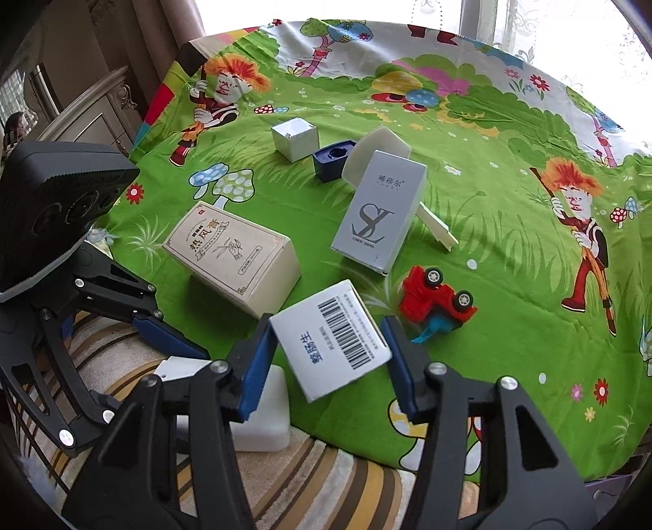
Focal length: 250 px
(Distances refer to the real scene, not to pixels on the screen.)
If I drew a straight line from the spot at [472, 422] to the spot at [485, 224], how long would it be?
178 mm
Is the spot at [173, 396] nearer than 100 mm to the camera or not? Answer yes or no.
Yes
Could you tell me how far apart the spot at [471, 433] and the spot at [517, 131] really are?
412 mm
